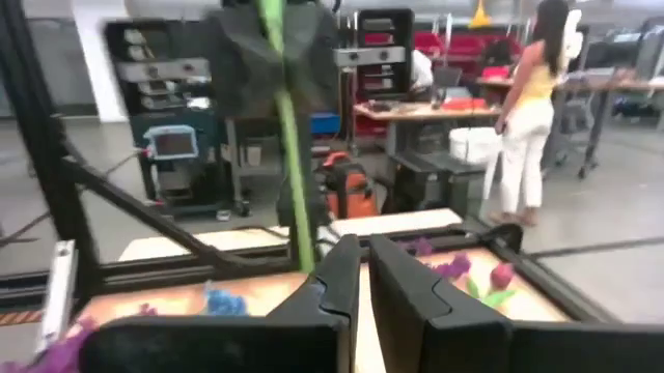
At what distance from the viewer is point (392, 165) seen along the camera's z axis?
99.28 inches

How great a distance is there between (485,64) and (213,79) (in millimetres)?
4855

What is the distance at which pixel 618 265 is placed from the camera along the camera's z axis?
2.065m

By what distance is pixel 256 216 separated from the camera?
2.697 m

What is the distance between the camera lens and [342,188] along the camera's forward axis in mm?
2033

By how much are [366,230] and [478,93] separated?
3.738 m

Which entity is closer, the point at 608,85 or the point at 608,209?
the point at 608,209

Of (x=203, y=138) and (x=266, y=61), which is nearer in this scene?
(x=266, y=61)

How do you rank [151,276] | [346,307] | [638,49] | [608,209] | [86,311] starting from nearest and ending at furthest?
[346,307], [86,311], [151,276], [608,209], [638,49]

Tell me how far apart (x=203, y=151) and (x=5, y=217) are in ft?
5.926

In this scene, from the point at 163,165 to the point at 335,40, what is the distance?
106.09 inches

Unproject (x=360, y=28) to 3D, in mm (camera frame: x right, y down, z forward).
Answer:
(17, -101, 210)

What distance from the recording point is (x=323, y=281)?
7.1cm

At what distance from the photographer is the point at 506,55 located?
427.0cm

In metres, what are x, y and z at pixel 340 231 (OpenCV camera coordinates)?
(0.015, 0.095, 0.743)

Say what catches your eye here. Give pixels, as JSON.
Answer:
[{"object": "stem", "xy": [293, 177]}]

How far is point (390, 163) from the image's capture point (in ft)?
8.344

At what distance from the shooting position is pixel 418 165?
232.0 cm
